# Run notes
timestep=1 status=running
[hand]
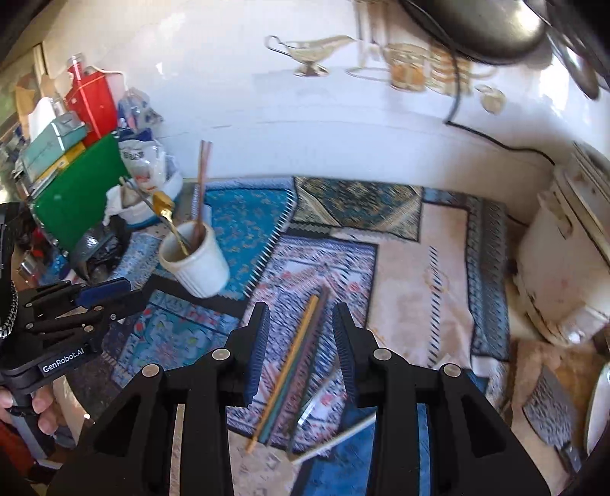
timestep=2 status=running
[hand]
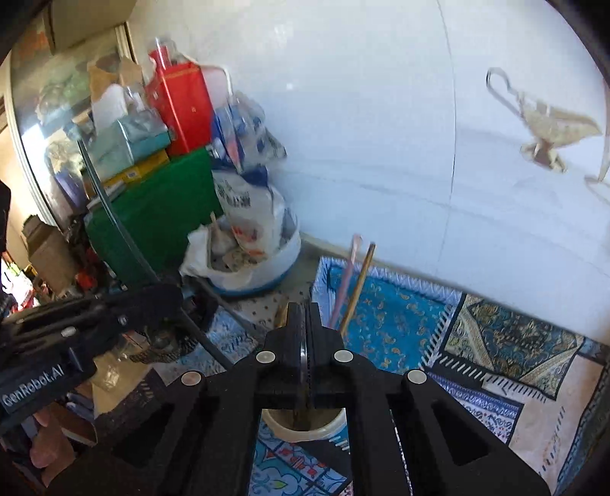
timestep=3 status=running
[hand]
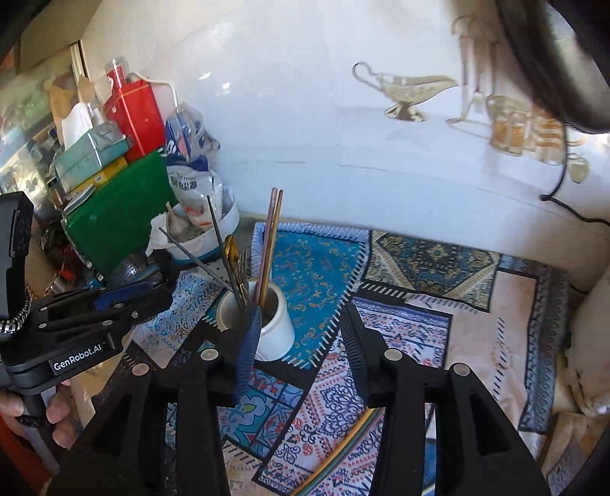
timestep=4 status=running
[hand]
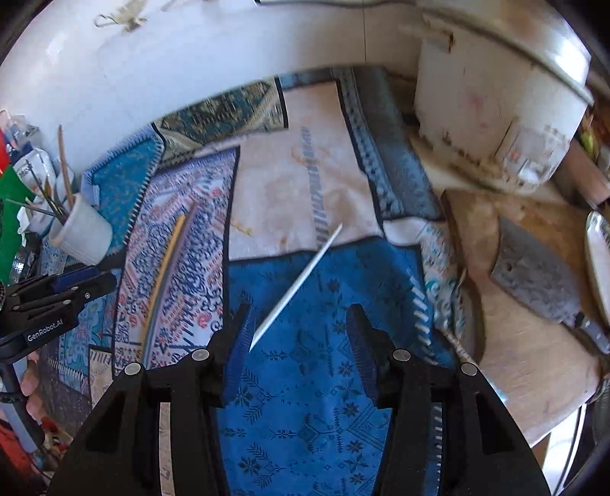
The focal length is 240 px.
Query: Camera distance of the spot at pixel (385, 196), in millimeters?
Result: 237 millimeters
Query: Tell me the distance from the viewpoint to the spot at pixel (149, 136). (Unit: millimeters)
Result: 343 millimeters
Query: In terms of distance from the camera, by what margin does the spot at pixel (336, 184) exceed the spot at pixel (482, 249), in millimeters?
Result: 78 millimeters
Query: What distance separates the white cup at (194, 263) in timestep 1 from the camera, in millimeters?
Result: 290 millimeters
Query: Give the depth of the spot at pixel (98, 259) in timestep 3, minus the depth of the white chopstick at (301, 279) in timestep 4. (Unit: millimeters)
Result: 159 millimeters
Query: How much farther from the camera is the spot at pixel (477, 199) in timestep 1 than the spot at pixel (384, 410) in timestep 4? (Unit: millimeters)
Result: 173 millimeters
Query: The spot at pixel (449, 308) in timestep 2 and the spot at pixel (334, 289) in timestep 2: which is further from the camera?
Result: the spot at pixel (334, 289) in timestep 2
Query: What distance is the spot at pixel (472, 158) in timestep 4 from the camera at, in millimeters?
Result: 199 millimeters
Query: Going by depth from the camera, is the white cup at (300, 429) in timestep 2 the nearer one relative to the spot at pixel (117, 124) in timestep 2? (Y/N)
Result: Y
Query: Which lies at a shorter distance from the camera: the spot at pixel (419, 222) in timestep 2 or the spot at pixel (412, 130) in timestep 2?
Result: the spot at pixel (412, 130) in timestep 2
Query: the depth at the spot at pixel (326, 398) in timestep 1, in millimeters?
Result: 238 millimeters
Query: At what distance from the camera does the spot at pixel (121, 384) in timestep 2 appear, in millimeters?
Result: 297 millimeters
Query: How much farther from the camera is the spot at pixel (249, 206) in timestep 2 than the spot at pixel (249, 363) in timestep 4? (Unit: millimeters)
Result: 110 millimeters
